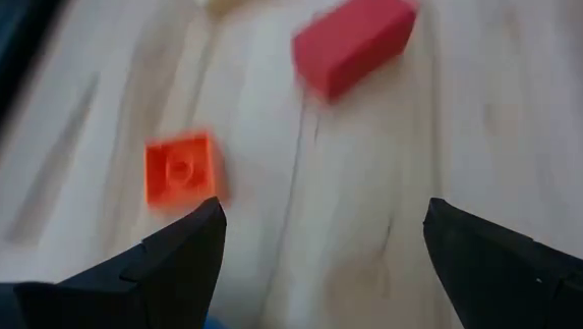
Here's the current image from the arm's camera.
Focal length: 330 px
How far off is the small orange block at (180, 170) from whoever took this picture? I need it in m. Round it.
0.15 m
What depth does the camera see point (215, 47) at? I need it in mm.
199 mm
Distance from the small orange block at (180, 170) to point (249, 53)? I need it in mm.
85 mm
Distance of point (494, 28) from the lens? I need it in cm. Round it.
19 cm
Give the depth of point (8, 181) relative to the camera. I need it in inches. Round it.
7 in
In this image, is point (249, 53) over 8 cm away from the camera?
yes
